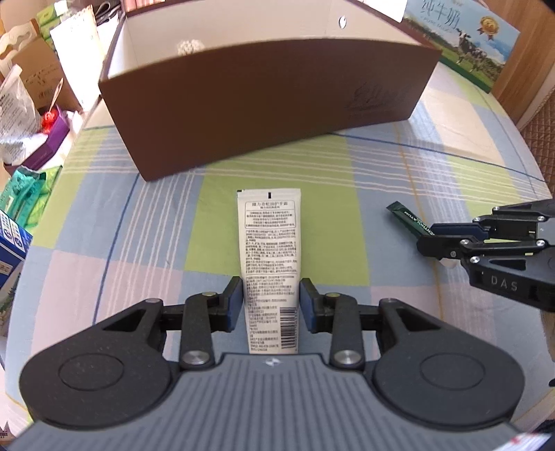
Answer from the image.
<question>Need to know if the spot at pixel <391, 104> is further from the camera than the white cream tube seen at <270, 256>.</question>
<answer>yes</answer>
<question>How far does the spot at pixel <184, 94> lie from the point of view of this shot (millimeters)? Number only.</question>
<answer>169</answer>
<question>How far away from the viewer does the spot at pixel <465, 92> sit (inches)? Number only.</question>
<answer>15.3</answer>
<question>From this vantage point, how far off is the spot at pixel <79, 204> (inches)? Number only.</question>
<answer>8.6</answer>
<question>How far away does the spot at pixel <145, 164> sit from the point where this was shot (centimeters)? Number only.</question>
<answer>21.3</answer>
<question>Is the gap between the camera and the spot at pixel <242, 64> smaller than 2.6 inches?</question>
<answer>no</answer>
